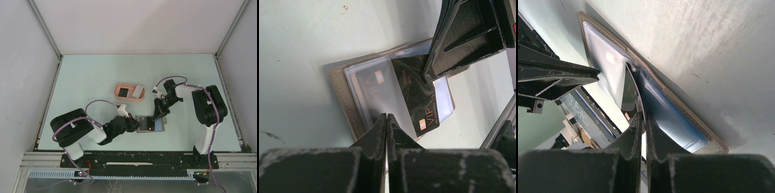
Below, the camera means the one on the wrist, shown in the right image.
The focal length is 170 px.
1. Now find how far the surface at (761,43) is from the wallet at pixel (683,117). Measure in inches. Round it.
3
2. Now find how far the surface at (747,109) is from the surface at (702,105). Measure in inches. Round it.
1
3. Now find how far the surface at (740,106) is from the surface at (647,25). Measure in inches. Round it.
3
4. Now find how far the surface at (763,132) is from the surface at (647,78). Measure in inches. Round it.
3
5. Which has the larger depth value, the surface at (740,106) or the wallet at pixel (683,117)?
wallet at pixel (683,117)
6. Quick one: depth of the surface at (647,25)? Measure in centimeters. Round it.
11
